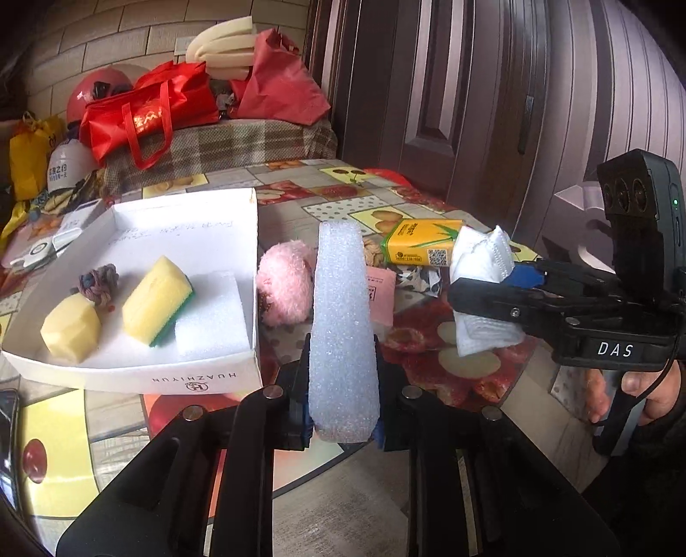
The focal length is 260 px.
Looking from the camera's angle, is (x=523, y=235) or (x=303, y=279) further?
(x=523, y=235)

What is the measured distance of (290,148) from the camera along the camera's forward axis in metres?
0.723

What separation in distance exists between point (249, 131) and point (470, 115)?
0.650 meters

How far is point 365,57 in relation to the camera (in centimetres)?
66.7

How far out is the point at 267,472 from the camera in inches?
1.96

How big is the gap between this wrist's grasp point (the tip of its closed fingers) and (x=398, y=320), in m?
0.108

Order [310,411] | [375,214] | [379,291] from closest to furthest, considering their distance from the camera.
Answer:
1. [310,411]
2. [379,291]
3. [375,214]

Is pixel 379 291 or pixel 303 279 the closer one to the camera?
pixel 303 279

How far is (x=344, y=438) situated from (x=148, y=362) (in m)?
0.162

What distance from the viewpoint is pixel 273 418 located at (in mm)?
69

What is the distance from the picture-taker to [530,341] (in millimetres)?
215

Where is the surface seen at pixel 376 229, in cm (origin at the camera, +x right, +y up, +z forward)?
(5.4, 7.5, 38.3)

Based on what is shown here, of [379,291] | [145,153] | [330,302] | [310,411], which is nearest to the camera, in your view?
[310,411]

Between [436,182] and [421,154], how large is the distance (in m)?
0.118

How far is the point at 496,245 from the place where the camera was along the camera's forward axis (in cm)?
13.2

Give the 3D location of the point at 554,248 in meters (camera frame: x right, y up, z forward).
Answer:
(0.570, 0.085, 0.529)

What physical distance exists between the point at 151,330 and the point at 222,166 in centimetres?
66.8

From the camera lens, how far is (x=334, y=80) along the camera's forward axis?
0.754 m

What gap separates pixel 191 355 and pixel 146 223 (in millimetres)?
295

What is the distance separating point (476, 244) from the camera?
140 mm

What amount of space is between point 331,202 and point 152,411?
407 millimetres

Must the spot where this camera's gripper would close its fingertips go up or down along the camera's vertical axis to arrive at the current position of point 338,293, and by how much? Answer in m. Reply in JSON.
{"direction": "up", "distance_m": 0.030}

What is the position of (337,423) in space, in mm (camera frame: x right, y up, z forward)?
(-1, -39, 65)

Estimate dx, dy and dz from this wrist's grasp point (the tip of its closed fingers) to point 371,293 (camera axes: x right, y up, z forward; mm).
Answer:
(26, 25, 80)

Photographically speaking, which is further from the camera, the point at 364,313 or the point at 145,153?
the point at 145,153

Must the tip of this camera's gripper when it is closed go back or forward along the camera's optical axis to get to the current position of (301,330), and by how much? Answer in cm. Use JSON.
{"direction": "forward", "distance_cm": 7.6}

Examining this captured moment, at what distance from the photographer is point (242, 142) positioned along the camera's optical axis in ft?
2.152
